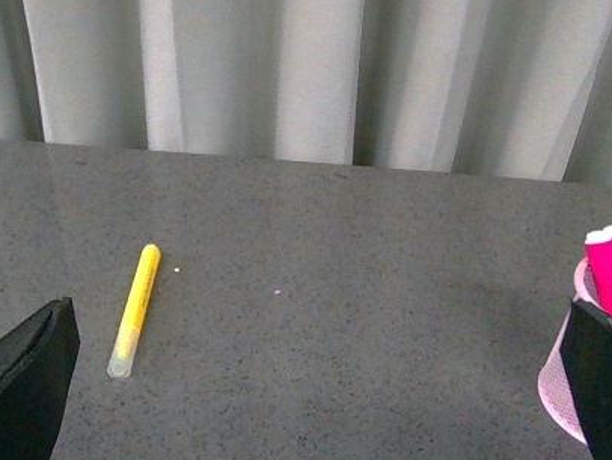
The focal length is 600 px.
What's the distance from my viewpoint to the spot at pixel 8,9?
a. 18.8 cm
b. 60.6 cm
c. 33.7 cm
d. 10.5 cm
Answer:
b. 60.6 cm
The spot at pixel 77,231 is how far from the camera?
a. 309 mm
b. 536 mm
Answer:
b. 536 mm
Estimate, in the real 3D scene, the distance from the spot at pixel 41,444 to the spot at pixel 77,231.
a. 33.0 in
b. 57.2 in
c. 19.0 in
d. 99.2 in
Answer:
c. 19.0 in
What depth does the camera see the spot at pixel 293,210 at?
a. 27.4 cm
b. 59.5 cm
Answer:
b. 59.5 cm
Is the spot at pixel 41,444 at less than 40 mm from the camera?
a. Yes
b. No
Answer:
b. No
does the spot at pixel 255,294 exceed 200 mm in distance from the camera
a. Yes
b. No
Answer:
a. Yes
